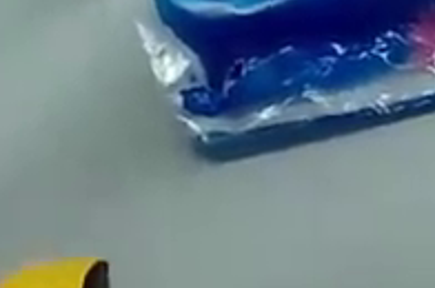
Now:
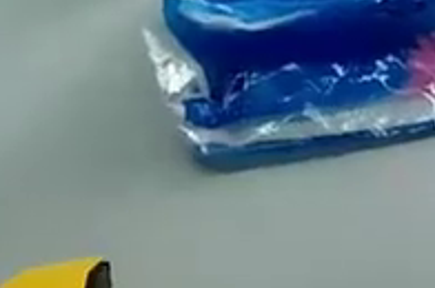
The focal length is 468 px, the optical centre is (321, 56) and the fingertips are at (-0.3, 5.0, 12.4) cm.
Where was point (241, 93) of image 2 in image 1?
[240, 79]
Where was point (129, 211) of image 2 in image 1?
[133, 209]
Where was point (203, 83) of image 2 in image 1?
[200, 71]
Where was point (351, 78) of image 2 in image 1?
[351, 56]
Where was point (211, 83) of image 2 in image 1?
[209, 71]
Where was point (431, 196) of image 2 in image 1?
out of view
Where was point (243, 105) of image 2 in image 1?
[241, 91]
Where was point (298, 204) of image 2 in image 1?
[304, 189]
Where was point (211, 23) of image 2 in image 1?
[205, 10]
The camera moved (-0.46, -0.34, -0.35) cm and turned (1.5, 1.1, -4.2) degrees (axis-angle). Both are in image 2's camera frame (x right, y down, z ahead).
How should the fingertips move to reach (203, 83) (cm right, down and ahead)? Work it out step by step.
Match in image 1: (200, 71)
Lens distortion: small
Without the rotation = (200, 71) rotated by (-1.5, -1.1, 4.2) degrees = (189, 74)
Parallax in x = 189 − 203 = -14 px
Pixels from centre = 189 − 321 = -132 px
Depth = (focal length × move right − pixels from centre × move ahead) / parallax = (468 × (-0.46) − (-132) × (-0.35)) / (-14) = (-215.28 − 46.2) / (-14) = -261.48 / (-14) = 18.7 cm
Right of the camera = (x − centre x) × depth / focal length = (203 − 321) × 18.7 / 468 = -4.7 cm
Down from the camera = (y − centre y) × depth / focal length = (83 − 56) × 18.7 / 468 = 1.1 cm
From the fingertips = (right, down, depth) − fingertips = (-4.7, 1.1, 18.7) − (-0.3, 5.0, 12.4) = (-4.4, -3.9, 6.3) cm
Is that point where the fingertips would close? no
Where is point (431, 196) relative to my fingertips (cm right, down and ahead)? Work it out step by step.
Match in image 1: out of view, so can't triangulate
Depth ≈ 16.8 cm
Right of the camera ≈ 4.2 cm
Down from the camera ≈ 5.3 cm
From the fingertips = (right, down, depth) − fingertips = (4.2, 5.3, 16.8) − (-0.3, 5.0, 12.4) = (4.5, 0.3, 4.4) cm
Is that point where the fingertips would close? no
